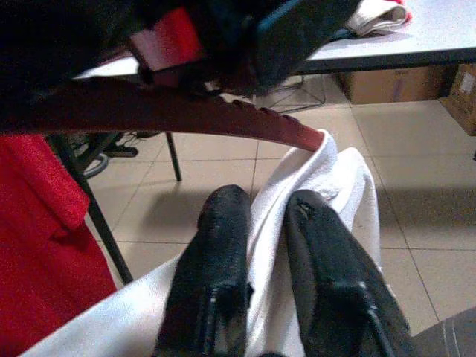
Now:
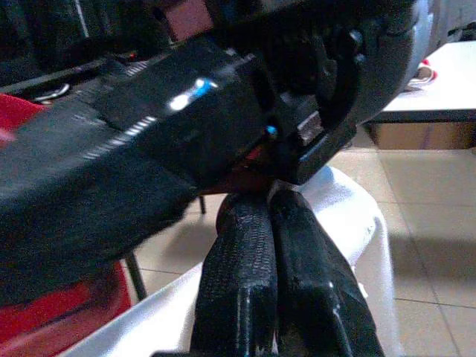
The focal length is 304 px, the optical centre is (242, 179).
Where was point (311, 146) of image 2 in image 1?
moved
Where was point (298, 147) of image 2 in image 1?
moved
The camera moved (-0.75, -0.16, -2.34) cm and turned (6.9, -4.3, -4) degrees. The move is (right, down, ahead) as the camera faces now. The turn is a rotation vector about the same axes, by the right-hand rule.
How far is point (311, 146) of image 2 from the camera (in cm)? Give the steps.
In image 1: it moved, so can't triangulate
Estimated depth ≈ 8.7 cm
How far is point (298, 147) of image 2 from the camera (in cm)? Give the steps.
In image 1: it moved, so can't triangulate
Estimated depth ≈ 8.6 cm
